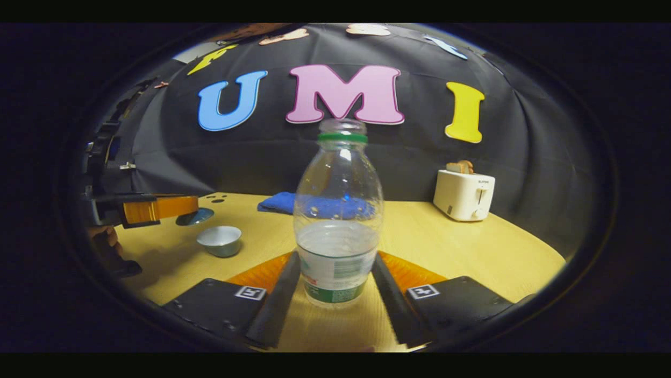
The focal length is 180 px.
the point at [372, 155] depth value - 63.2 cm
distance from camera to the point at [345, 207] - 10.3 cm
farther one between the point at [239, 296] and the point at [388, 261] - the point at [388, 261]
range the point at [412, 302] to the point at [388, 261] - 5.8 cm
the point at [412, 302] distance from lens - 6.3 cm
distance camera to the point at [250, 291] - 6.8 cm
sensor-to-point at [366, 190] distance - 10.8 cm
